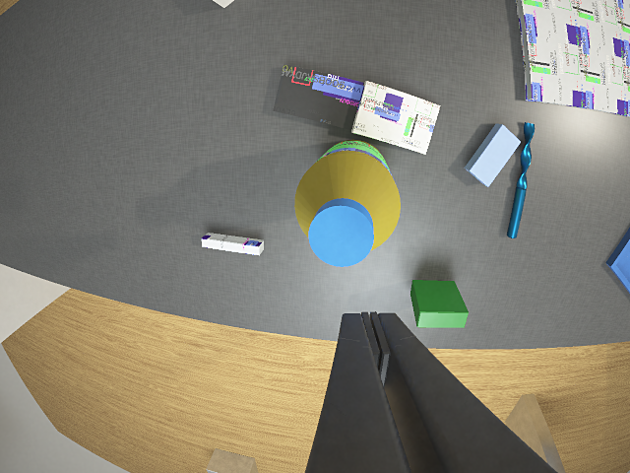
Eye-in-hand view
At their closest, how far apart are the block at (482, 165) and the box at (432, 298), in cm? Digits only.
11
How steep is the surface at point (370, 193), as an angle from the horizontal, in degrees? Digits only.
59
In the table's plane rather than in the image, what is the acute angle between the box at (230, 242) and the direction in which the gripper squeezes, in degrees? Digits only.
3
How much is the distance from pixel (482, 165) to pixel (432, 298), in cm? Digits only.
13
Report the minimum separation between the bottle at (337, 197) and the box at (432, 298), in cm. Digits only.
10
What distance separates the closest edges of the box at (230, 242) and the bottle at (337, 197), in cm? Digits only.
8
